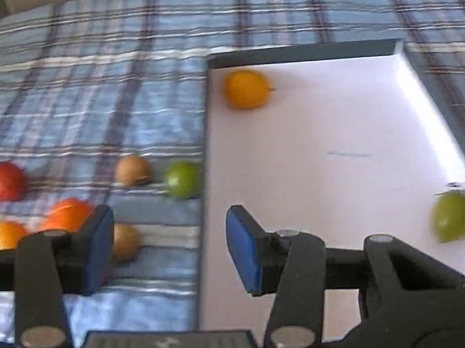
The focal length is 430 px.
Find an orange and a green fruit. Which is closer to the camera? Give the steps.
Orange: pixel (247, 88), depth ~ 33.4 cm
Green fruit: pixel (183, 176), depth ~ 28.4 cm
Comparison: 28.4 < 33.4
Closer: green fruit
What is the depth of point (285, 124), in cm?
32.4
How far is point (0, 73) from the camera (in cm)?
48.7
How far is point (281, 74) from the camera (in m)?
0.351
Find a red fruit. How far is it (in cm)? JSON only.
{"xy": [4, 179], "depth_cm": 30.7}
